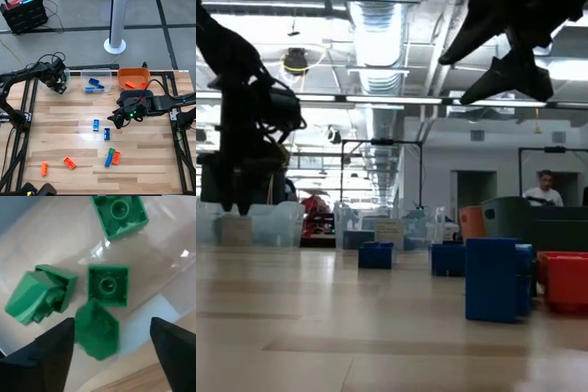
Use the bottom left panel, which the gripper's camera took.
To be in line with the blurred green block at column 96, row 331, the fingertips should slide 10 millimeters to the left.
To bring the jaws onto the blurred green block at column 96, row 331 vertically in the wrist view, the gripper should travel 11 millimeters down.
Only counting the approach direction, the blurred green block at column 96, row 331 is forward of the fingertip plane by 13 millimeters.
